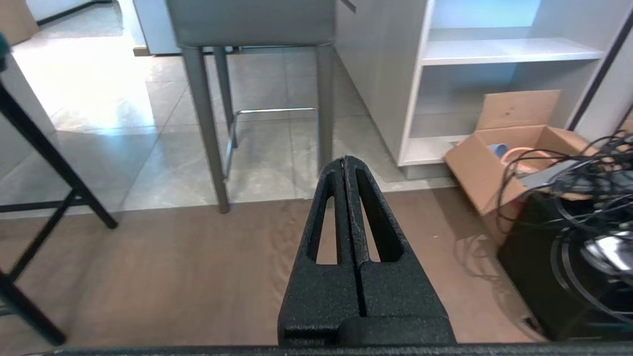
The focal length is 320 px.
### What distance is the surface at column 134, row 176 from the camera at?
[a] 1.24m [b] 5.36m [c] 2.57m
a

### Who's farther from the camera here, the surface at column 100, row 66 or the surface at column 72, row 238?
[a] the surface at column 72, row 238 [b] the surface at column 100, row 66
b

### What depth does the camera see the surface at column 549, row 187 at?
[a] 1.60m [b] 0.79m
b

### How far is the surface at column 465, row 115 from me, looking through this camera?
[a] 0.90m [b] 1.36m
b

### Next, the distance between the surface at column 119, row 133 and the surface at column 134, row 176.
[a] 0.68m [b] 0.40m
b

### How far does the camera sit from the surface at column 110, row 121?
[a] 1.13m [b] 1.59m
b

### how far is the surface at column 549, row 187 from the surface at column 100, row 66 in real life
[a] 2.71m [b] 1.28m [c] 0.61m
a

